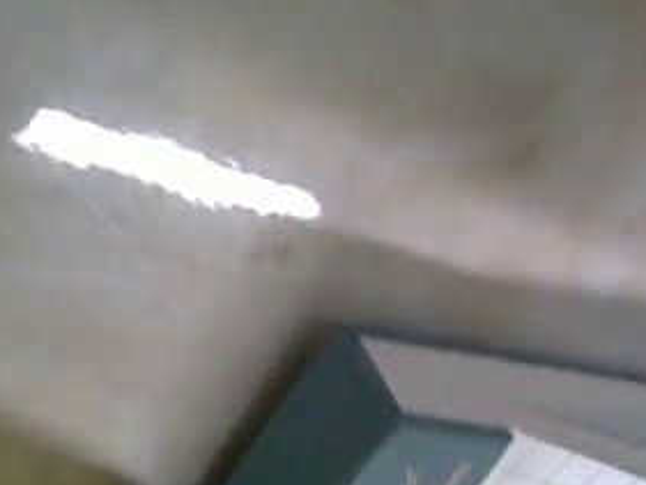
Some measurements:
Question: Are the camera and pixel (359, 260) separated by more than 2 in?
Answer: yes

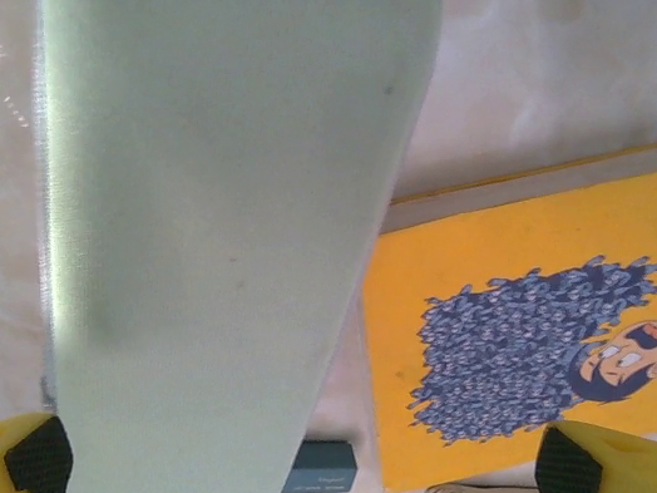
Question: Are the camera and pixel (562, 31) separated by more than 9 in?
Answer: no

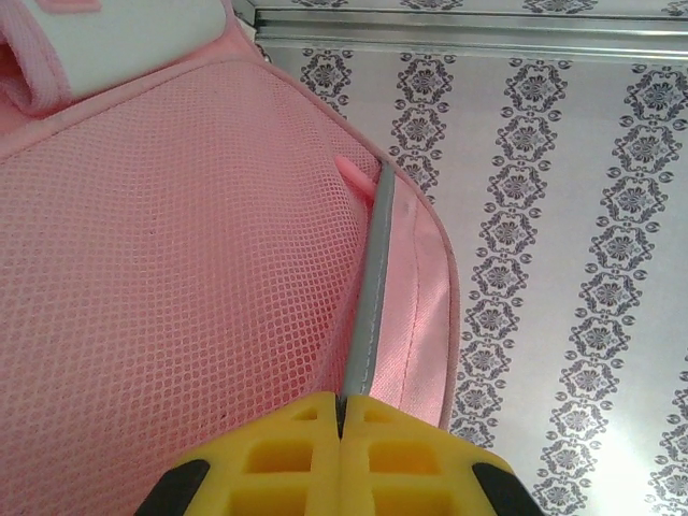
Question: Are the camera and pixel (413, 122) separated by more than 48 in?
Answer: no

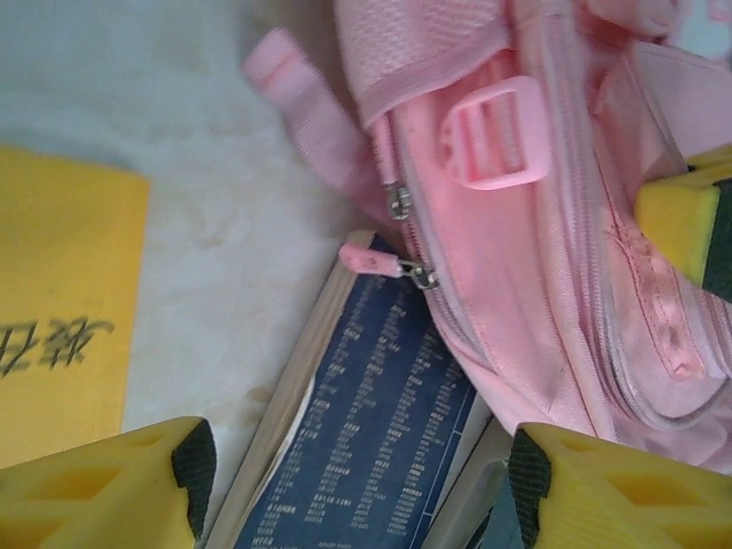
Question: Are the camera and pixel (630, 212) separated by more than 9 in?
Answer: no

